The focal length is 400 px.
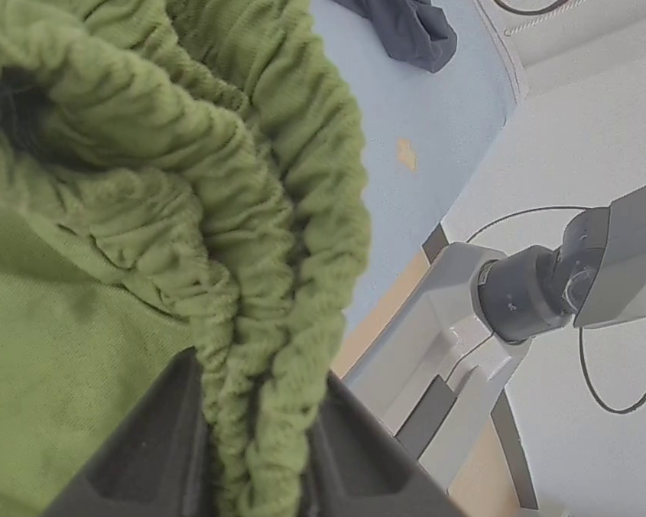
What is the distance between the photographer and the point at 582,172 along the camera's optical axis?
2.447 ft

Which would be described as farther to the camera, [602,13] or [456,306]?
[602,13]

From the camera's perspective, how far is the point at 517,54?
66.6cm

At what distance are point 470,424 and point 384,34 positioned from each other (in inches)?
16.32

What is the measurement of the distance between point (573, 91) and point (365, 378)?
2.142 ft

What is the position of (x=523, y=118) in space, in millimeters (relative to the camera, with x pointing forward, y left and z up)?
(733, -411, 256)

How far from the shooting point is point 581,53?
599 millimetres

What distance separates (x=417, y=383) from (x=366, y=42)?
13.76 inches

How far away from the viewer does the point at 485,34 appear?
2.002 feet

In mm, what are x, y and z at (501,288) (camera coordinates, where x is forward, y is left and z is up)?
(388, -173, -35)

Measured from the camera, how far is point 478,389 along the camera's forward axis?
400 millimetres

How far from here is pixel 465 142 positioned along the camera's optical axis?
51.4 centimetres

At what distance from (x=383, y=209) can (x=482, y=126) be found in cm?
27.9

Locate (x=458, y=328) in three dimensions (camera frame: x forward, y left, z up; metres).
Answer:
(0.403, -0.134, -0.072)

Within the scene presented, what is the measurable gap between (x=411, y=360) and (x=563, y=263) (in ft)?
0.519

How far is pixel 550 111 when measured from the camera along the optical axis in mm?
693

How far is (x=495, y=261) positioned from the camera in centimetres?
42.3

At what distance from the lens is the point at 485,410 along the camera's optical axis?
40.4 cm

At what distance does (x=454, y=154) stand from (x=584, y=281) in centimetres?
23.7
